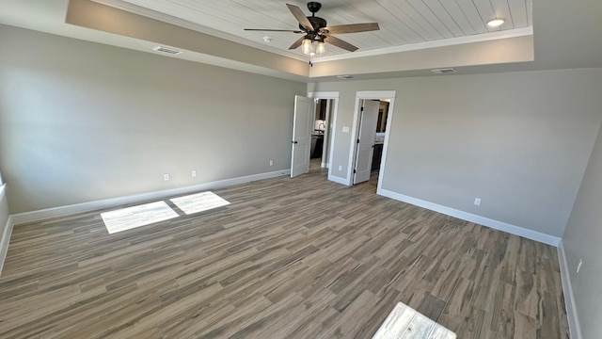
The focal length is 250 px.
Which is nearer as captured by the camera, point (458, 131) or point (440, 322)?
point (440, 322)

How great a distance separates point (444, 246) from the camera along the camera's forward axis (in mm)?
3428

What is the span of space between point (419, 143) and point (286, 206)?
9.33ft

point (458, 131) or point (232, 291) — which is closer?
point (232, 291)

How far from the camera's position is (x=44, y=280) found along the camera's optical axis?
2324 millimetres

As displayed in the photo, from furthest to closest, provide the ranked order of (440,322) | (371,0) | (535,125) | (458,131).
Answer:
1. (458,131)
2. (535,125)
3. (371,0)
4. (440,322)

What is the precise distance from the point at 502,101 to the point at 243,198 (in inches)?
182

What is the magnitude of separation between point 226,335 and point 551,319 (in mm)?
2841

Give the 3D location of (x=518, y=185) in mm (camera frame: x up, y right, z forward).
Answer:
(-255, 3372, 3850)

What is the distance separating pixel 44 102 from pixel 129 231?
1.99 meters

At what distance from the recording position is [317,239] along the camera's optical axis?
339 centimetres

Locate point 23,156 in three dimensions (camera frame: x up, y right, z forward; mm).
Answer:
(164, -3590, 3211)

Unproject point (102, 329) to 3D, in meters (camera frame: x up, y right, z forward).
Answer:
(-1.19, -1.48, 1.86)

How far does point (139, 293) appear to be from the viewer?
2238 millimetres

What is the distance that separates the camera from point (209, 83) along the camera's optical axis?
473cm

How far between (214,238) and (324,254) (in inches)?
56.1

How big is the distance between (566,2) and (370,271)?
2649 mm

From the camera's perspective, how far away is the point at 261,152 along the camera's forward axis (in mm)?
6000

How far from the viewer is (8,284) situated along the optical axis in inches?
87.7

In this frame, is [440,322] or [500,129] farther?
[500,129]

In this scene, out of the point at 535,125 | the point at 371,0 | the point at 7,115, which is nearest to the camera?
the point at 371,0

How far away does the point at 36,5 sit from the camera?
2334 mm

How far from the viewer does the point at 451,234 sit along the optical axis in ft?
12.4
